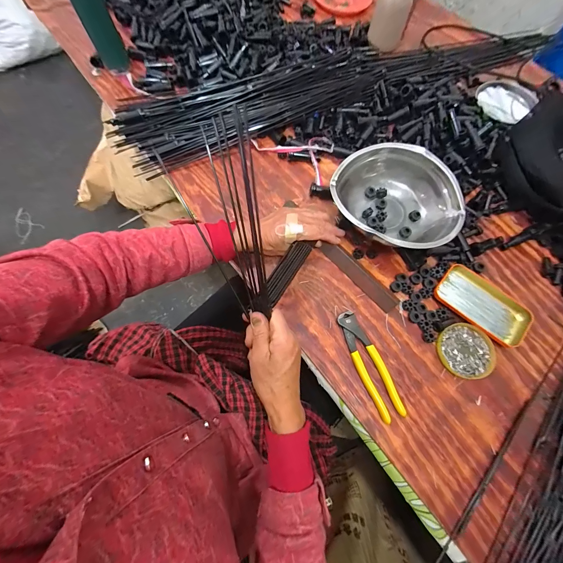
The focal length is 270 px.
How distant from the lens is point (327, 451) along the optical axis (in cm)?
52.3

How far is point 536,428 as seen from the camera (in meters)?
0.40

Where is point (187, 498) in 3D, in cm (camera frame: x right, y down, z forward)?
(-8.0, 18.3, 23.0)

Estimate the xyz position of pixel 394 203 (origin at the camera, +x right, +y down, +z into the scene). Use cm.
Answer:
(20.9, -14.4, 50.5)

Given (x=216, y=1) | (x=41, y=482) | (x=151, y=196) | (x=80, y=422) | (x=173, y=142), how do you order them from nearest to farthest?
(x=41, y=482) → (x=80, y=422) → (x=173, y=142) → (x=216, y=1) → (x=151, y=196)

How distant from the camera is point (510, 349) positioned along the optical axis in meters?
0.44

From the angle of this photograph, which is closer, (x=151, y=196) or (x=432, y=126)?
(x=432, y=126)

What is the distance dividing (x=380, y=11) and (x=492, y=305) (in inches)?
28.47

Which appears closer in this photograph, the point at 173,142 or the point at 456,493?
the point at 456,493

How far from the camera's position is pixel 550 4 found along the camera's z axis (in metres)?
1.27

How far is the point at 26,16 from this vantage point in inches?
70.05

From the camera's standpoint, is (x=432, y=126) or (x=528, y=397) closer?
(x=528, y=397)

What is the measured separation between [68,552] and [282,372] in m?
0.21

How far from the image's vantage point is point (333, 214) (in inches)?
20.66

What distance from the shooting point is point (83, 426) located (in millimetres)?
206

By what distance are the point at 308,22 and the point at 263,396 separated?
0.94 m

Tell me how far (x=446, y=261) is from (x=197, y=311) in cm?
54.7

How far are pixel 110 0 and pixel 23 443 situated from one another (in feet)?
3.57

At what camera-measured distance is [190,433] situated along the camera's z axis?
1.051 ft

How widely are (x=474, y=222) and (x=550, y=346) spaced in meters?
0.24

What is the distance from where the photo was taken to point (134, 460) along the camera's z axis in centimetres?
21.7

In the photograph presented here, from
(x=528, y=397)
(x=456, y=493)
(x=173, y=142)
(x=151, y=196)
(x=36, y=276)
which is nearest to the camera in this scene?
(x=36, y=276)

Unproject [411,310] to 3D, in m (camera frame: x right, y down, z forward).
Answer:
(0.215, 0.049, 0.453)
